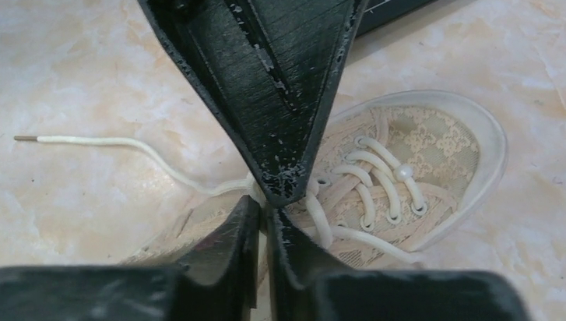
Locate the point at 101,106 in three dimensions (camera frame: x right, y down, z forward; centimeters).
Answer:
(-14.2, -4.2, 25.7)

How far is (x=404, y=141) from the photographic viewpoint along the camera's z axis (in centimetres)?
20.4

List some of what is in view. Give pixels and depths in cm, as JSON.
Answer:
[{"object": "sneaker", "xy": [438, 150], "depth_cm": 20.0}]

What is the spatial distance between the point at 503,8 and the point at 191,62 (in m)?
0.327

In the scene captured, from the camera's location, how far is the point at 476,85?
0.274 m

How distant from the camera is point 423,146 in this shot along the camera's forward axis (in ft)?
0.662

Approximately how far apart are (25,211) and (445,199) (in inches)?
10.58

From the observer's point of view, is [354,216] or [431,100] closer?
[354,216]

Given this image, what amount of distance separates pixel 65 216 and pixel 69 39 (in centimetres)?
16.0

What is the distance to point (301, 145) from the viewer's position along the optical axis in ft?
0.363

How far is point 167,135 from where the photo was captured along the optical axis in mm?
248

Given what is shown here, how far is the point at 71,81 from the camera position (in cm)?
26.6

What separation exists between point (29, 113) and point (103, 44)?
8.2cm

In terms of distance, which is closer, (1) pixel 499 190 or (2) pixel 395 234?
(2) pixel 395 234

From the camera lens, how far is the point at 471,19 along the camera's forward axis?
0.303 m

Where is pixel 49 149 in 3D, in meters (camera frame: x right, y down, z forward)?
(-0.173, -0.008, 0.241)

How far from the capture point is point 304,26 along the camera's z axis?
0.096 meters

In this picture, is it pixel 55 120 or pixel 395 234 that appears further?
pixel 55 120
